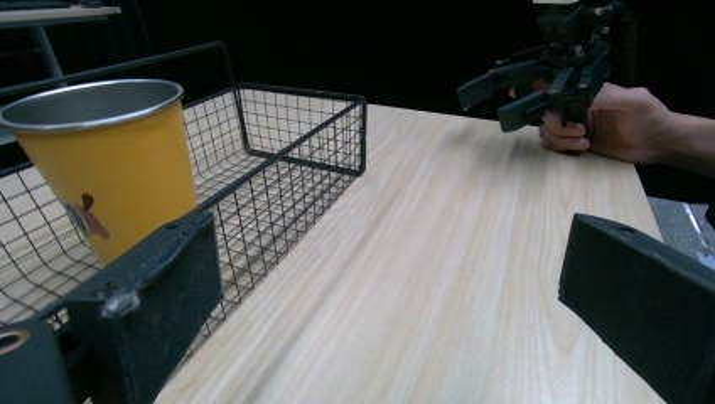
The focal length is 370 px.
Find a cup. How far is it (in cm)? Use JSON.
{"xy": [110, 159], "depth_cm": 17.5}
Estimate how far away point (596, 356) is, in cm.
19.1
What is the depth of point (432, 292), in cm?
23.2
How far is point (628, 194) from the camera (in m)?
0.330
